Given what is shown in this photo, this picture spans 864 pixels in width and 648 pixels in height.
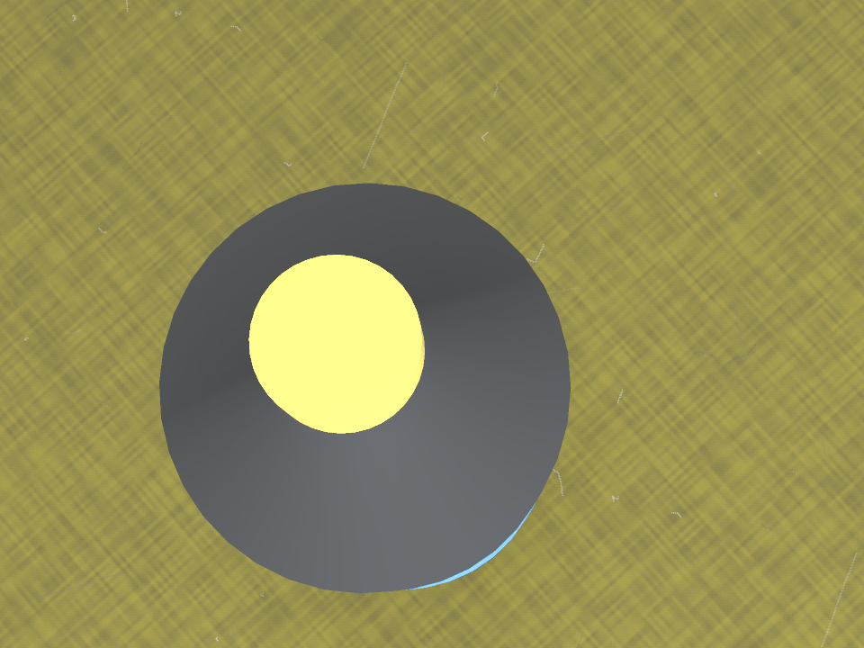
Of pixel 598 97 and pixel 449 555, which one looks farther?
pixel 598 97

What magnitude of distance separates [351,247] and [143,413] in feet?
0.939

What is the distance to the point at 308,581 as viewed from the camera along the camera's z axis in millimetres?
405

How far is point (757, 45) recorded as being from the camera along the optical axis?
657 millimetres

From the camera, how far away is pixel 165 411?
41.0 cm

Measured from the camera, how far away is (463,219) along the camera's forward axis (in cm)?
41.0

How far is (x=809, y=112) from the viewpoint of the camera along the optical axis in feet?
2.144

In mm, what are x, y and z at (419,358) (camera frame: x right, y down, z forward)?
(-2, 6, 334)

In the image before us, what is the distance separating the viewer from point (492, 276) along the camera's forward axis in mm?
396

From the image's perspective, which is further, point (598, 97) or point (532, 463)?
point (598, 97)

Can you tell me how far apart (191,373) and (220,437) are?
17 mm

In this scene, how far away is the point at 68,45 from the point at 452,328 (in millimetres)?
337

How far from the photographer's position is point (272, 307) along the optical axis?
335mm

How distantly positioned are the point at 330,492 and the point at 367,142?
0.981 feet

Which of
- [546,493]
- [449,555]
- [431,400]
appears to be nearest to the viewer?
[431,400]

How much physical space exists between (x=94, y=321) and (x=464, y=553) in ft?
0.922

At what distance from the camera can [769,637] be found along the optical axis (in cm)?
63.1

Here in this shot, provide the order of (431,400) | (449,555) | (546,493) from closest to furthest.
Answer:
1. (431,400)
2. (449,555)
3. (546,493)

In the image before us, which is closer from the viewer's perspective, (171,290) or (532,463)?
(532,463)

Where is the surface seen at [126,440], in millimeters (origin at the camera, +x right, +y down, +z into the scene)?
(-102, 39, 646)

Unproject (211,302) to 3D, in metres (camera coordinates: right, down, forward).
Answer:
(-0.045, -0.004, 0.396)

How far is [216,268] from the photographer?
407mm

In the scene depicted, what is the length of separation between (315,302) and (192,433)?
73 millimetres
